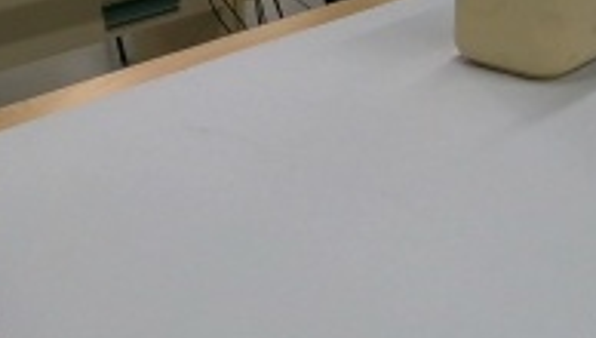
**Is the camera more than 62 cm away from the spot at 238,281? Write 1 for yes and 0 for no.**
0

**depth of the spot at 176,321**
It's roughly 24.6 cm from the lens.

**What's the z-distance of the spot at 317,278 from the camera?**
It's about 26.7 cm away.

